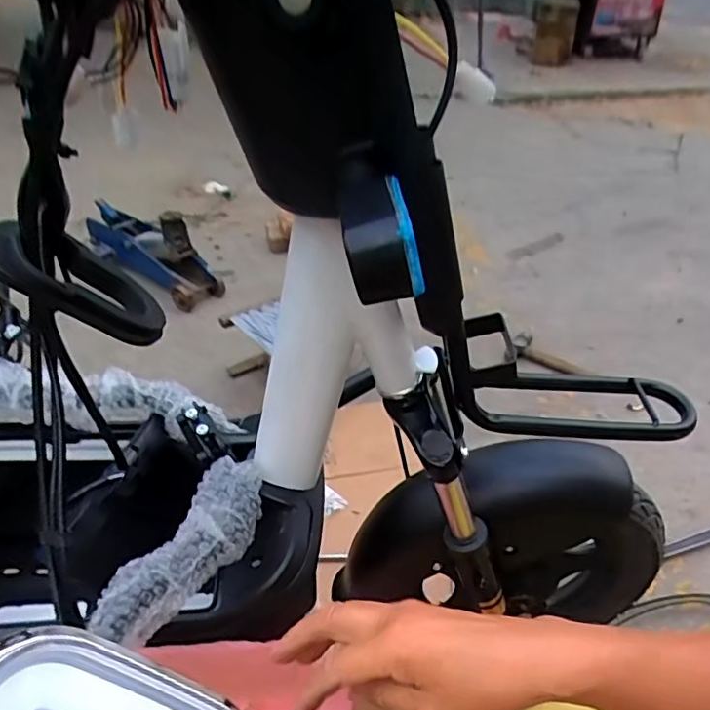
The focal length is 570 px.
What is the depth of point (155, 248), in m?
1.361
